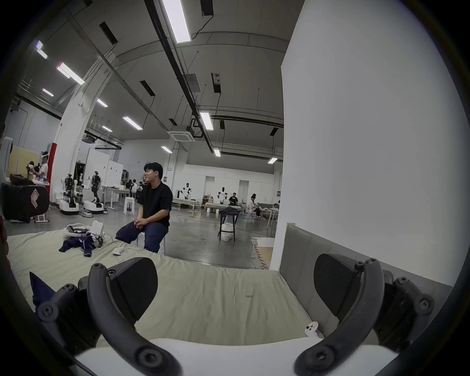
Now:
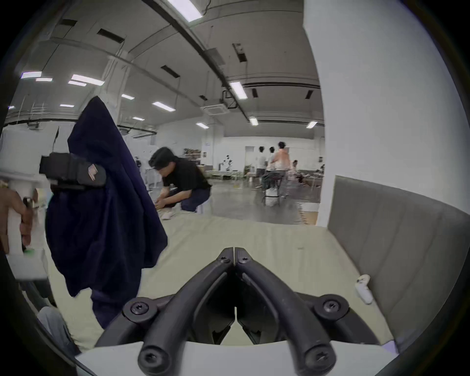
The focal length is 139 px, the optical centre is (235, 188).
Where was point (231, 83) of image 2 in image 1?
[201, 112]
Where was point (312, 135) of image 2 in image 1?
[273, 170]
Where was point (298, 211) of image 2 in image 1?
[253, 246]
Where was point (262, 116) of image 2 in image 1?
[225, 148]
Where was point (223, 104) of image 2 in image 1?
[190, 132]
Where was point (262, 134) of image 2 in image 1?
[223, 166]
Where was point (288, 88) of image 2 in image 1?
[255, 124]
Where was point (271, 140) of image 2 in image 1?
[231, 172]
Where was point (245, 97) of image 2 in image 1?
[211, 128]
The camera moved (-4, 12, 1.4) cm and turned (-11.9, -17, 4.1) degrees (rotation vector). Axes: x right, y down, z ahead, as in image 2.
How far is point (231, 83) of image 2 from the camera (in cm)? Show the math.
Match in image 1: (201, 112)
Lens distortion: too large to triangulate
Depth by eye: about 350.1 cm
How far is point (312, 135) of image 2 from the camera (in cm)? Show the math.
Match in image 1: (273, 170)
Lens distortion: too large to triangulate
Depth by eye: about 754.2 cm
